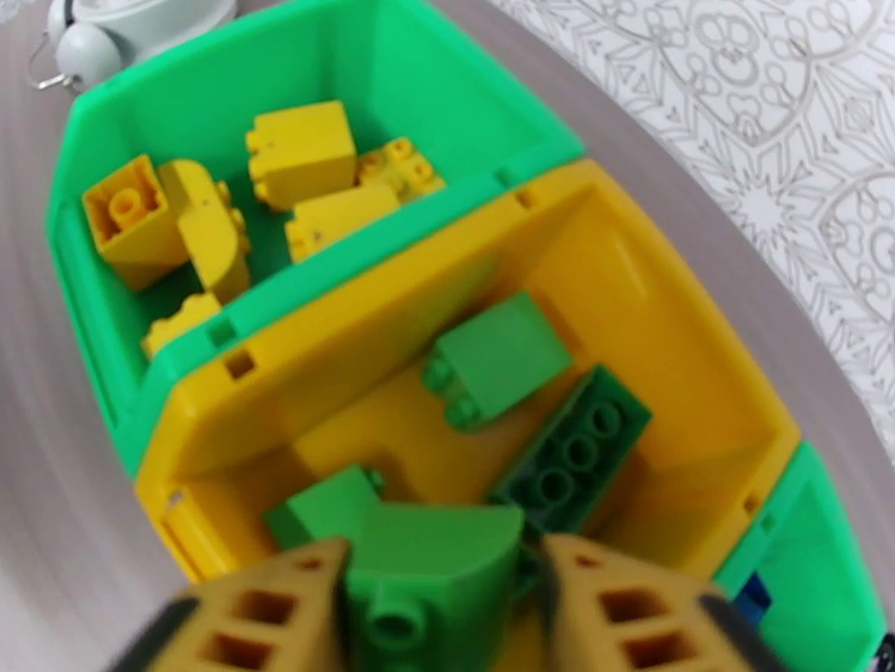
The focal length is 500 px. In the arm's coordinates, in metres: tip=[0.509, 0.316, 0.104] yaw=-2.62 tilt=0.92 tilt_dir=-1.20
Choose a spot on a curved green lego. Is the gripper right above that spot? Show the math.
Curved green lego: pixel (434, 531)
Spot straight below the gripper: (466, 561)
Error right in the image ≈ -0.005 m
Error up in the image ≈ 0.007 m
Image right, in the arm's axes = (cos(yaw), sin(yaw)) = (cos(-2.62), sin(-2.62)) = (-0.867, -0.498)
Image up, in the arm's axes = (-sin(yaw), cos(yaw)) = (0.498, -0.867)
Move = error right × image right + error up × image up = -0.005 × (-0.867, -0.498) + 0.007 × (0.498, -0.867) = (0.008, -0.004) m
Target = tip + move = (0.509, 0.316) + (0.008, -0.004) = (0.517, 0.312) m
Distance to move = √(0.008² + (-0.004)²) = 0.009 m
Lined up (within 0.02 m)? 0.009 < 0.02, so yes
